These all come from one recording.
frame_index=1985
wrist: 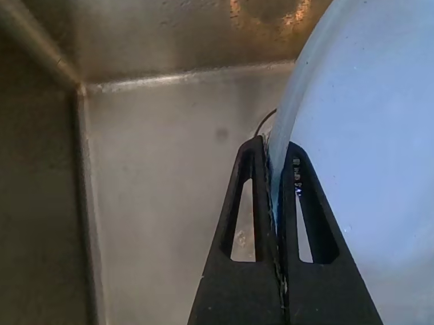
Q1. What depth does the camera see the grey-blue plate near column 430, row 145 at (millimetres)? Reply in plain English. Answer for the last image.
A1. Roughly 177 mm from the viewpoint.

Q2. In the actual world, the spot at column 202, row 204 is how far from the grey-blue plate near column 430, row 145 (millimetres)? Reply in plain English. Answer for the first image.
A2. 257 mm

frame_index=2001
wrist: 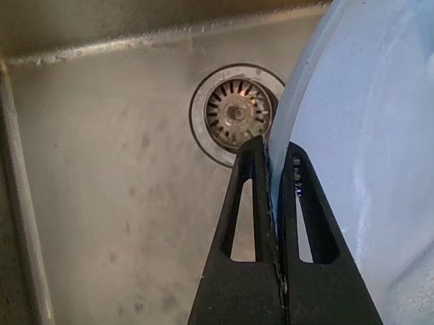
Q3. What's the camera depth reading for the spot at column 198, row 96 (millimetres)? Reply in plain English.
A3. It's about 410 mm away.

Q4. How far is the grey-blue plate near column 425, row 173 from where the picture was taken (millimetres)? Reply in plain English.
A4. It's about 182 mm away.

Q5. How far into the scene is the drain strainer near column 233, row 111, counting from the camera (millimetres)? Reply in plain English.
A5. Its depth is about 412 mm.

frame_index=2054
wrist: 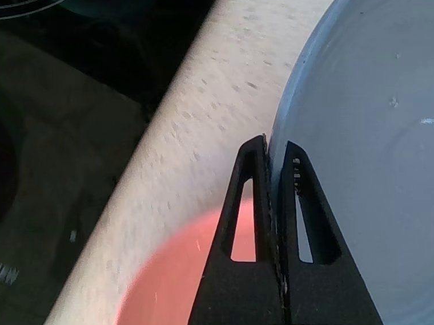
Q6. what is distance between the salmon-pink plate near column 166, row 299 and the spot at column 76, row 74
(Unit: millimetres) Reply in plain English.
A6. 153 mm or so.

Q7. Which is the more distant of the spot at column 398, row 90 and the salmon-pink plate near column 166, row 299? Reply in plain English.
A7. It would be the salmon-pink plate near column 166, row 299.

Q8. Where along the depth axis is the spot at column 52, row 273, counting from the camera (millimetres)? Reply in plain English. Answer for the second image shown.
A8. The camera is 360 mm from the spot at column 52, row 273.

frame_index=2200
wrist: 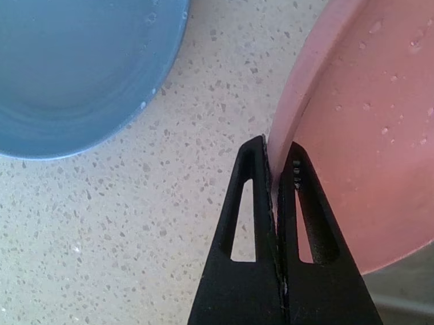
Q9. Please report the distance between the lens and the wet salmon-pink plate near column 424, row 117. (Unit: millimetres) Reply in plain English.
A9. Looks like 170 mm.

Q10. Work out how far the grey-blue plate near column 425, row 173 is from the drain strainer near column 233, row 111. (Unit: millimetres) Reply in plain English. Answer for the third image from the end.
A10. Roughly 254 mm.

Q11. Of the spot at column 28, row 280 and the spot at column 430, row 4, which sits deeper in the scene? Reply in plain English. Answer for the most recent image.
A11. The spot at column 28, row 280, it's more distant.

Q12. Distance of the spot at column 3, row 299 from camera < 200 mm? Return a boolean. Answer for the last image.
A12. False

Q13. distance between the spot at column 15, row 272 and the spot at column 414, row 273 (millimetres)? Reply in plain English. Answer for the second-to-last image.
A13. 228 mm or so.

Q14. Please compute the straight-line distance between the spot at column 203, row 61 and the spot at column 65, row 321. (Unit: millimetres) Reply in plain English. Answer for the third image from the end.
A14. 301 mm or so.

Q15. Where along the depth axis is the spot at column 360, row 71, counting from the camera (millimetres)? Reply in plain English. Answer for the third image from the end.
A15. The depth is 148 mm.

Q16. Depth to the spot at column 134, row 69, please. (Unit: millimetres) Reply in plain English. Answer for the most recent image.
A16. I'd estimate 225 mm.

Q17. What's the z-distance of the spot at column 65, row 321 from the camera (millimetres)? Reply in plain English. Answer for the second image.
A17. 354 mm or so.

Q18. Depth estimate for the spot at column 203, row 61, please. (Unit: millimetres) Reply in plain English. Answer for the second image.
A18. The depth is 417 mm.

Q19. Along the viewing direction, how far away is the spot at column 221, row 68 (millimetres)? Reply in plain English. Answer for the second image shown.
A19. The spot at column 221, row 68 sits about 418 mm away.

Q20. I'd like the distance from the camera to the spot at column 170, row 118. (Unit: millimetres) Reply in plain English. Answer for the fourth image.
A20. Looks like 238 mm.

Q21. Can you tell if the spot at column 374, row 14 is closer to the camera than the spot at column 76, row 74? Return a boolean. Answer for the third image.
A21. True

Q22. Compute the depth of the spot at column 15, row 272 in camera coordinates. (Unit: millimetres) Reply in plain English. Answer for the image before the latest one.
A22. Its depth is about 230 mm.

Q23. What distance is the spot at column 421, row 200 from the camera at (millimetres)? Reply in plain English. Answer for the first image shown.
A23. It's about 187 mm away.

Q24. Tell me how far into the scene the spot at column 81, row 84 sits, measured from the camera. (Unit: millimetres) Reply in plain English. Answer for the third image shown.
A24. That's 221 mm.

